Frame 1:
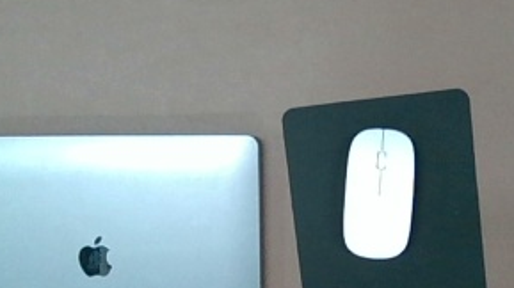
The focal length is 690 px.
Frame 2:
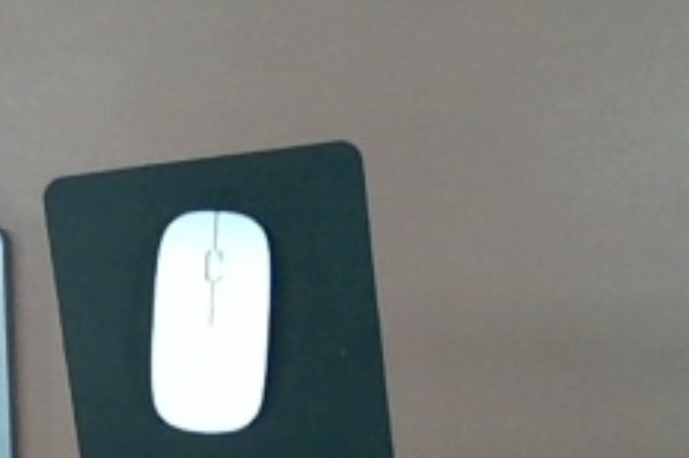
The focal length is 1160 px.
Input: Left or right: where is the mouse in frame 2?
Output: left
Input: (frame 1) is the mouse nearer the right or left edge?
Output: right
